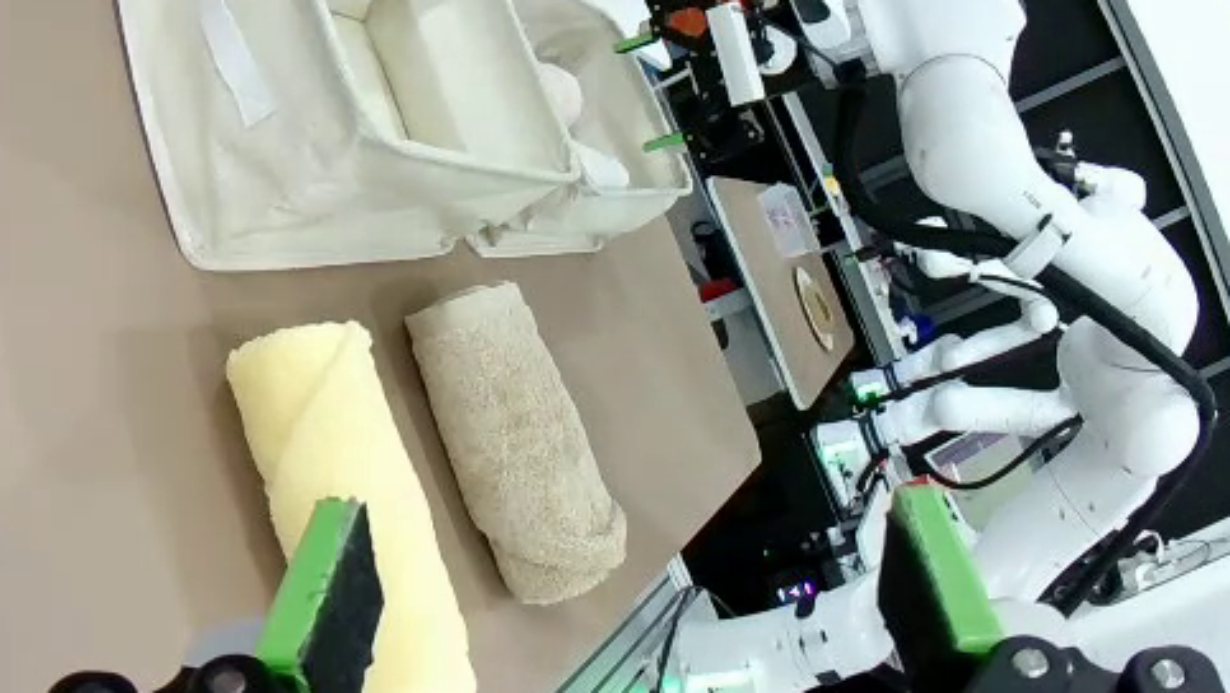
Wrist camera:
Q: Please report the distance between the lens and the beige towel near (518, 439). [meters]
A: That's 0.567 m.
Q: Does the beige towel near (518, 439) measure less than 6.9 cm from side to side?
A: No
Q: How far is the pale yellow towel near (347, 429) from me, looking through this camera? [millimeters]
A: The depth is 423 mm.
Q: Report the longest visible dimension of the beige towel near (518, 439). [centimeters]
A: Somewhere around 20.7 cm.
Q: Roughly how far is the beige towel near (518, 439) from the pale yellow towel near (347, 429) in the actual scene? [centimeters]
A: 16.2 cm
